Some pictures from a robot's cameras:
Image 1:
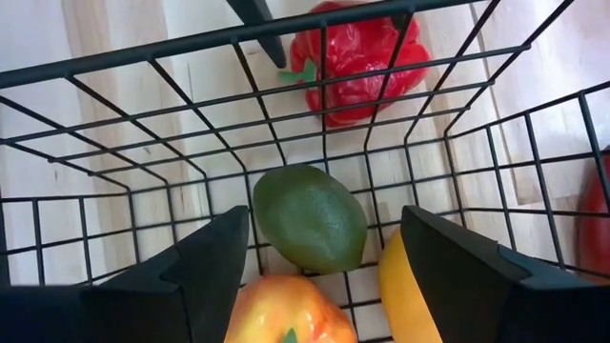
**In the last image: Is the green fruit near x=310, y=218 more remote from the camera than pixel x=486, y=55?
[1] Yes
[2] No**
[1]

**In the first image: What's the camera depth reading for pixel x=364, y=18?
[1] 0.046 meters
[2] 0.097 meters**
[2]

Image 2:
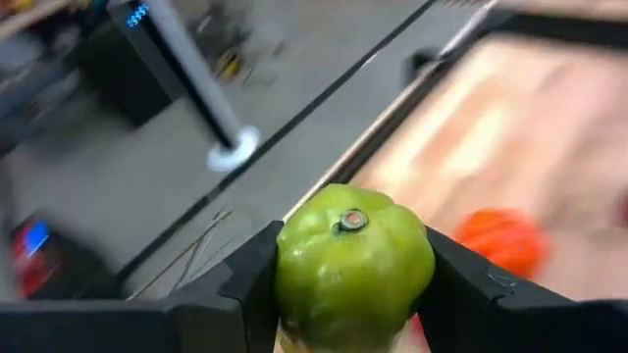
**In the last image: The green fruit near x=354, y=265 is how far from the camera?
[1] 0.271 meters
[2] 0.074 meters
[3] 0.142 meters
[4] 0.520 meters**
[2]

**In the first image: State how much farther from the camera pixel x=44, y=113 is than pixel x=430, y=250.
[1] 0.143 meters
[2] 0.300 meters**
[1]

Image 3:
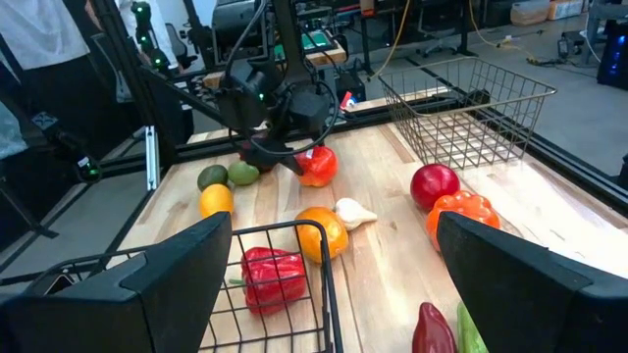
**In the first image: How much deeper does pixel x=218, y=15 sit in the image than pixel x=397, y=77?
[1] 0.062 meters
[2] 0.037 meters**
[1]

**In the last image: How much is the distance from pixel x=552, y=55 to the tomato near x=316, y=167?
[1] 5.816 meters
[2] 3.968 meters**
[2]

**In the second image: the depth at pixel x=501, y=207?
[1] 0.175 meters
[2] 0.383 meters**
[2]

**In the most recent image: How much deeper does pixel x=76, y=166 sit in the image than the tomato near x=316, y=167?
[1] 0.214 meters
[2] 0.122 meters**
[1]

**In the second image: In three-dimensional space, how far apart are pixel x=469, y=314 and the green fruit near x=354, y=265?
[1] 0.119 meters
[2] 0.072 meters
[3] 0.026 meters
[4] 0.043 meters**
[3]

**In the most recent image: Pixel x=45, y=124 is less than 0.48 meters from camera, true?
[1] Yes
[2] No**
[2]

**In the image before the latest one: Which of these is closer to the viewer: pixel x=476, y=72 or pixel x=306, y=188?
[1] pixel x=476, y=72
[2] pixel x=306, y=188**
[1]

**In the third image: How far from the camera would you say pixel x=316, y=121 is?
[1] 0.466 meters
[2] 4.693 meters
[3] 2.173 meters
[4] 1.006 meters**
[1]

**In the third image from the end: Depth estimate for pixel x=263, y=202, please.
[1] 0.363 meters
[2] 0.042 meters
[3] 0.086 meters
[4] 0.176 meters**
[4]

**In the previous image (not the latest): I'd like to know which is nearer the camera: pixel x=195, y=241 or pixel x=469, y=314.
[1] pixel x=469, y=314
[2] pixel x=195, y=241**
[1]

